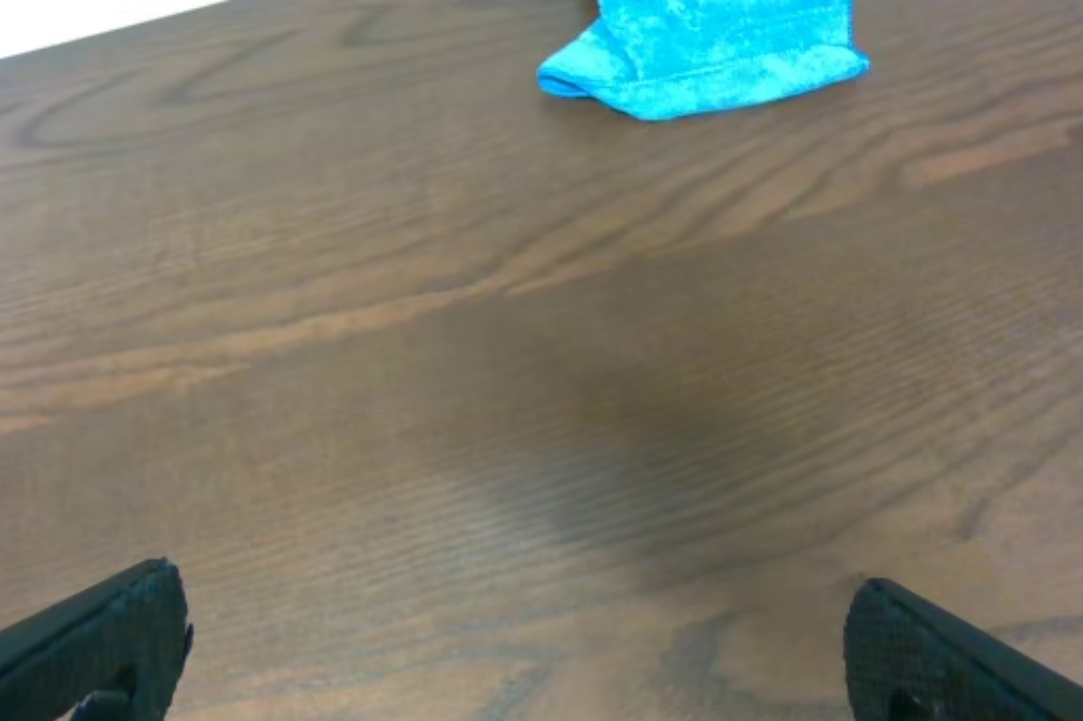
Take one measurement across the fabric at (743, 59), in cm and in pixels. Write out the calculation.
Actual size ≈ 18.9 cm
Edge pixels: (547, 59), (867, 59)
Size in the image = 867 − 547 = 320 px
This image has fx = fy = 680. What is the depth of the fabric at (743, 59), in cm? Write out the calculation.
Distance = focal length × actual size / size in the image = 680 × 18.9 / 320 = 40.2 cm
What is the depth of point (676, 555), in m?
0.288
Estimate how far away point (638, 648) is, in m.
0.272
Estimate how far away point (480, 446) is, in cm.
32.2
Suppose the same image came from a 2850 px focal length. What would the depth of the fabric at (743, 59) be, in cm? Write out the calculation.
Distance = focal length × actual size / size in the image = 2850 × 18.9 / 320 = 168.3 cm
